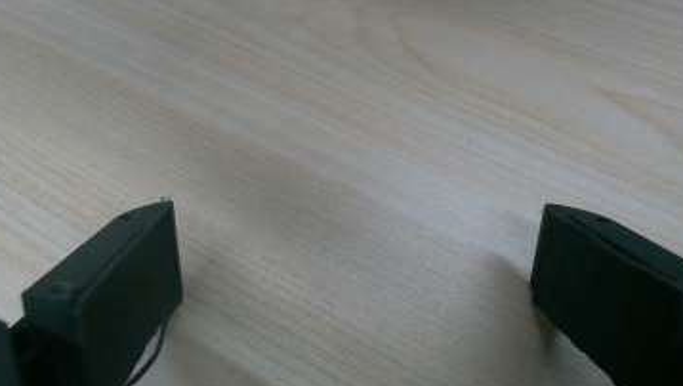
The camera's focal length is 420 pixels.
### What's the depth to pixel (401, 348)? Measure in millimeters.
Somewhere near 97 millimeters.

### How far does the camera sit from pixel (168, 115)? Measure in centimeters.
Roughly 12.5 centimeters.

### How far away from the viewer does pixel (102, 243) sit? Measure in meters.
Looks like 0.067 meters.

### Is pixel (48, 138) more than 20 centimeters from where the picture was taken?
No.

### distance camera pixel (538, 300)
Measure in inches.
Roughly 4.0 inches from the viewpoint.

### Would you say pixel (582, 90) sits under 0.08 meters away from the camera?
No.

